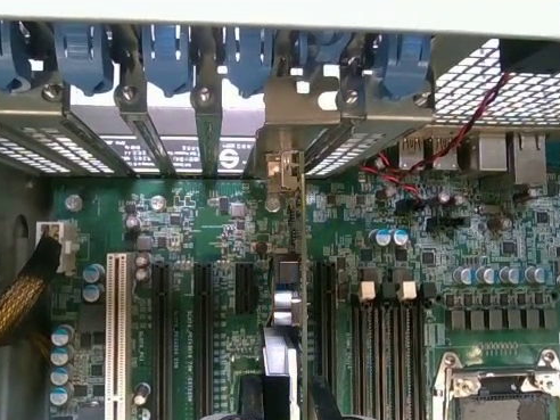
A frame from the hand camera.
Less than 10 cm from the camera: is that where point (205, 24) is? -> Yes.
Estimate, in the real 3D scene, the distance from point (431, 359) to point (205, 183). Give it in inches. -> 6 in.
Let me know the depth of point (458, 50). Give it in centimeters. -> 12 cm.
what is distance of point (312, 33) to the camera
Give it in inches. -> 5 in.
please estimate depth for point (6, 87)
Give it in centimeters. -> 11 cm.
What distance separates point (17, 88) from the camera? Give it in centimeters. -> 11 cm.
